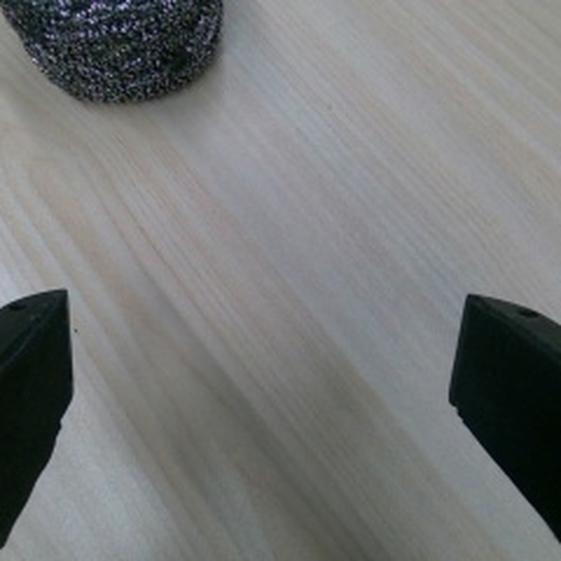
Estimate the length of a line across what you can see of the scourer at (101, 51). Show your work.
Physical span: about 4.9 cm
Opposite edges: (29, 51), (213, 51)
Span in the image = 213 - 29 = 184 px
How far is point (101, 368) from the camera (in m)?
0.14
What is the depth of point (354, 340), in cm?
13.6
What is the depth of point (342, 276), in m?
0.14
